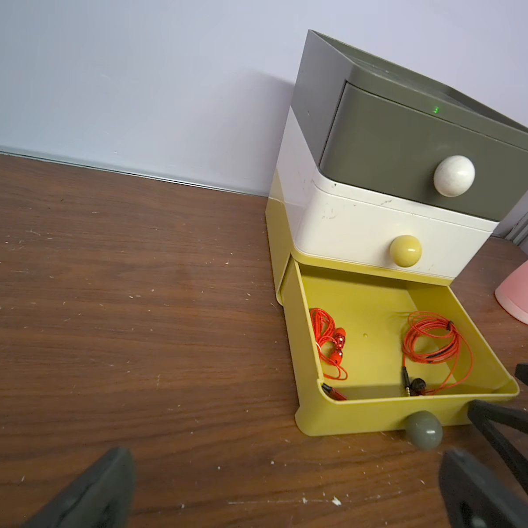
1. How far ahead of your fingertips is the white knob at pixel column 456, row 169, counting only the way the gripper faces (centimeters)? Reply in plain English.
Depth-wise, along the approach, the white knob at pixel column 456, row 169 lies in front of the fingers by 18.1 cm.
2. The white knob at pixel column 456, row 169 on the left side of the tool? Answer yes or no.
no
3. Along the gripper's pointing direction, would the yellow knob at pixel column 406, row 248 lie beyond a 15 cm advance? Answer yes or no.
yes
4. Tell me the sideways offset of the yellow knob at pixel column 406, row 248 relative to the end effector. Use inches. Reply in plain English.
To line the gripper up with the yellow knob at pixel column 406, row 248, it needs to move 4.1 in right.
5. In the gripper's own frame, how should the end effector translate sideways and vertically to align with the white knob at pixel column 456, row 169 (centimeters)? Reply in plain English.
In the gripper frame, pointing the fingers straight at the white knob at pixel column 456, row 169 calls for a shift of 12.6 cm right and 6.0 cm up.
